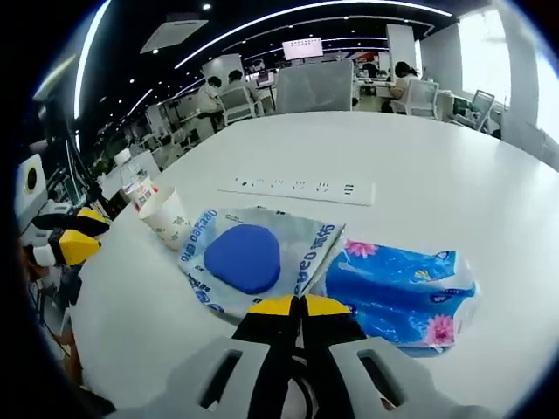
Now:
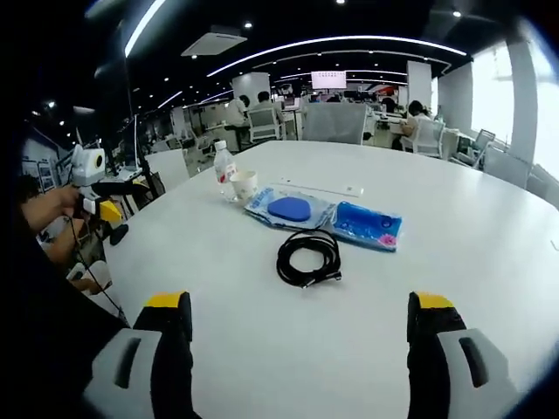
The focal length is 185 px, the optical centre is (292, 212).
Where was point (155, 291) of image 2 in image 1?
out of view
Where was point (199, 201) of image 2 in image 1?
[135, 236]
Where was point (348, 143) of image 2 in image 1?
[333, 110]
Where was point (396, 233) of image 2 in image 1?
[454, 310]
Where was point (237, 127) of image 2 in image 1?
[210, 114]
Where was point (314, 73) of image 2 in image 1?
[285, 44]
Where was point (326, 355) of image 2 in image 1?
out of view
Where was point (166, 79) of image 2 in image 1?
[132, 81]
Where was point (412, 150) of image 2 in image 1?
[406, 114]
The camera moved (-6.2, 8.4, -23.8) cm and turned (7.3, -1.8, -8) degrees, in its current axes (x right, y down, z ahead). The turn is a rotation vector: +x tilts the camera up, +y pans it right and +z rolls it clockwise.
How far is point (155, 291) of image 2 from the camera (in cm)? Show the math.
Match in image 1: out of view, so can't triangulate
Estimated depth ~ 26.9 cm
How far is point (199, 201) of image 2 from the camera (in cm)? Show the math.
Match in image 1: (135, 236)
Lens distortion: too large to triangulate
Estimated depth ~ 56.4 cm
